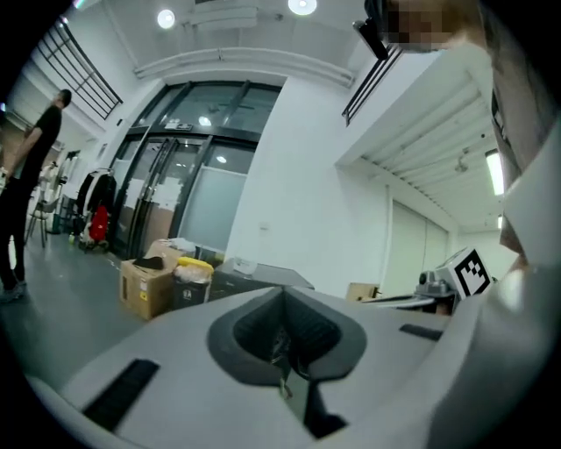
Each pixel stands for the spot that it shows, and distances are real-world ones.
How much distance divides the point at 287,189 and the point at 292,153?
556 millimetres

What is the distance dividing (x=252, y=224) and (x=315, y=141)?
1.55 meters

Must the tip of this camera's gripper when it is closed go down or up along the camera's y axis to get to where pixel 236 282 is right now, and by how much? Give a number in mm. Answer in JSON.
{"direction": "down", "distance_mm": 259}

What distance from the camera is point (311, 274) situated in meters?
1.58

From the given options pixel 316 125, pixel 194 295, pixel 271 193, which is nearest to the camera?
pixel 194 295

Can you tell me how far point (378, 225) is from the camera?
1821mm

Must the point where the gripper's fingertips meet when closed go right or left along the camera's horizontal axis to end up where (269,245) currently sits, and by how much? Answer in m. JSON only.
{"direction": "left", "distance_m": 0.138}

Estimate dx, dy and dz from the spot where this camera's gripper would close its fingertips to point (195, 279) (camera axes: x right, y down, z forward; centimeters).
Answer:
(-80.8, 47.3, 94.8)

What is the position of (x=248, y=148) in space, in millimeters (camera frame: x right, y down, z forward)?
(-540, -1265, 2030)

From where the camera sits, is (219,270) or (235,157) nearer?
(219,270)

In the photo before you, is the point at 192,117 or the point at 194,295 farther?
the point at 192,117

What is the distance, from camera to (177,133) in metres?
1.78

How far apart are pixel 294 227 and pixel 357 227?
37.27 inches

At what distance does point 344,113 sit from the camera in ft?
6.46

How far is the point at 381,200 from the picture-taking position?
74.49 inches

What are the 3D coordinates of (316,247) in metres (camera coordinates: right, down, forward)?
(0.461, 0.310, 1.624)

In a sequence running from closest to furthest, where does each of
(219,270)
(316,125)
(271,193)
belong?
(219,270)
(271,193)
(316,125)

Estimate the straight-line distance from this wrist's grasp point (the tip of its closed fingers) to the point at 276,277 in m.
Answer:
0.73

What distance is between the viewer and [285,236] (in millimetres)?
1584

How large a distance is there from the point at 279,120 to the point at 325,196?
1.41m

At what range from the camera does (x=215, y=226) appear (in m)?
1.78

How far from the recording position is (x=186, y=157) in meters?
1.84

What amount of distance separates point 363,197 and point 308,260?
1.27 meters

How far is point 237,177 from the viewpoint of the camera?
6.285 ft

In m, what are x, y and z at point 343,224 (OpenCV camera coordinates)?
(0.861, 0.011, 1.714)

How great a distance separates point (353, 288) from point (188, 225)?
255.9cm

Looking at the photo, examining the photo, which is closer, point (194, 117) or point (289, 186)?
point (289, 186)
